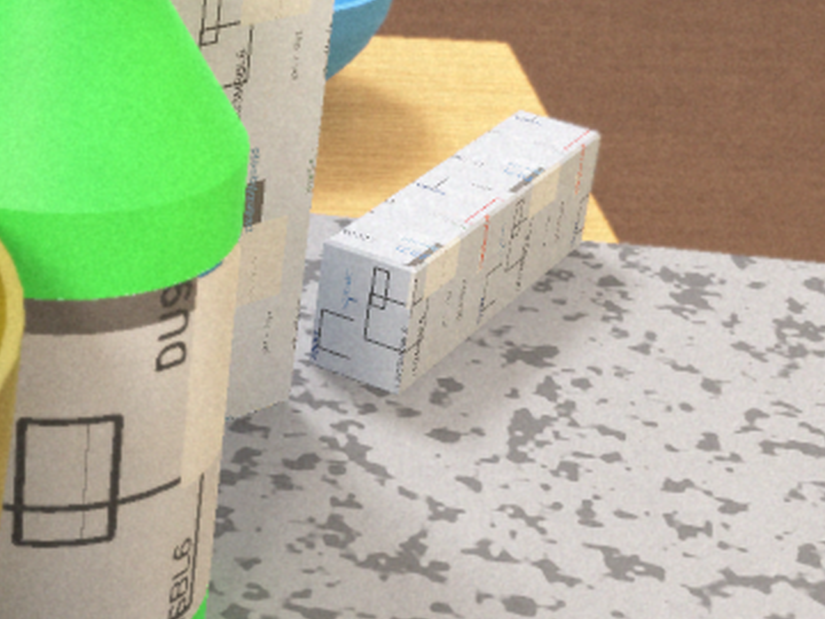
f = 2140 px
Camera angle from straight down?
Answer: 64°.
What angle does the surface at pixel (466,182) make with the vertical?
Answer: 90°.
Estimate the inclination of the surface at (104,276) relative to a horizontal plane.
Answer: 90°.
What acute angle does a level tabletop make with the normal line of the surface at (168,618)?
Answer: 0°.
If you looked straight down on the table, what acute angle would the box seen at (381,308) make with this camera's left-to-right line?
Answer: 63°.
